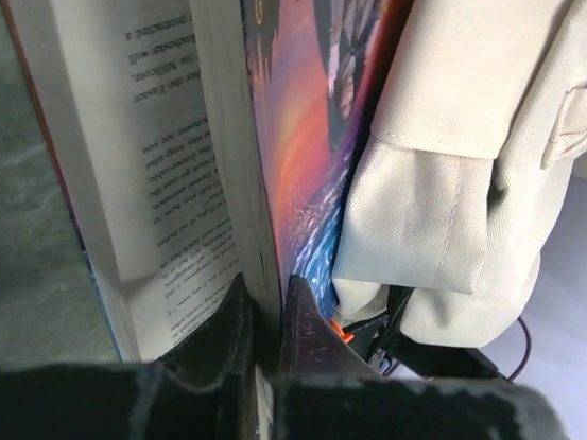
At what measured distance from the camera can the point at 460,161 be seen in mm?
176

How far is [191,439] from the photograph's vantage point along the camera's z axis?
4.6 cm

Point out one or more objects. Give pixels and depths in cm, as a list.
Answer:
- book [305, 133]: 12.9 cm

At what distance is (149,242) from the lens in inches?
6.11

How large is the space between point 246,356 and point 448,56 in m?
0.118

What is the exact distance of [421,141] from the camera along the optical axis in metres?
0.165

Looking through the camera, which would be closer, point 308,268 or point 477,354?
point 308,268

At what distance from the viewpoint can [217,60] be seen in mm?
94

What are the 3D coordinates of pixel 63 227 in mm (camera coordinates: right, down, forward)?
(-68, 2, 134)

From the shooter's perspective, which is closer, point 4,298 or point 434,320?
point 4,298

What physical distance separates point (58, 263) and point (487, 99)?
15.3 centimetres

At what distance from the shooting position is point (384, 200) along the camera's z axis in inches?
7.13

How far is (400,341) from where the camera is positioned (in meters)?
0.591

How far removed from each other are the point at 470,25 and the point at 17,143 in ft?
0.442

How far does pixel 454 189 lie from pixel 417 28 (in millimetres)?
63

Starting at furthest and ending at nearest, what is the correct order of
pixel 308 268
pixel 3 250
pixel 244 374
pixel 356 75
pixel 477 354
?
pixel 477 354
pixel 308 268
pixel 356 75
pixel 3 250
pixel 244 374

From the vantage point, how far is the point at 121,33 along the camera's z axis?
0.115 m

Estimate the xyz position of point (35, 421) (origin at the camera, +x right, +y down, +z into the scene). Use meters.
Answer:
(-0.018, 0.014, 0.031)
